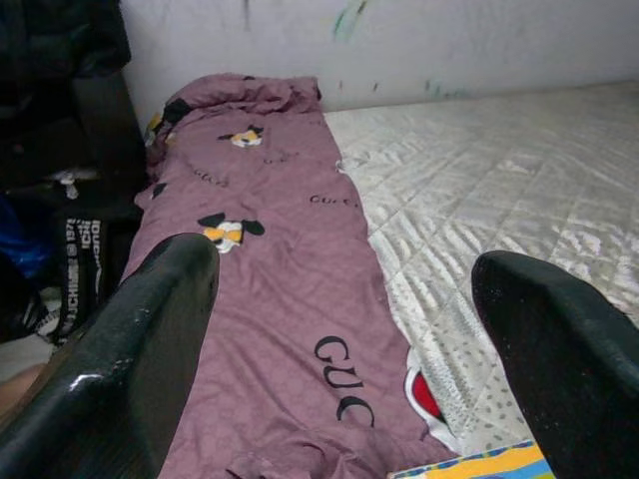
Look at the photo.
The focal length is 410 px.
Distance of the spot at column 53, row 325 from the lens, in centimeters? ~111.6 centimeters.
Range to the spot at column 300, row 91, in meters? ~1.233 meters.
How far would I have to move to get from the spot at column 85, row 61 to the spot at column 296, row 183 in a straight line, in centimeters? ~51.9 centimeters.
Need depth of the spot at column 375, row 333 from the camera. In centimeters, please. ~50.8 centimeters.
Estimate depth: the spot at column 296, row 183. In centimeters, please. ~88.2 centimeters.
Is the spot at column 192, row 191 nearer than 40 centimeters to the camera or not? No.
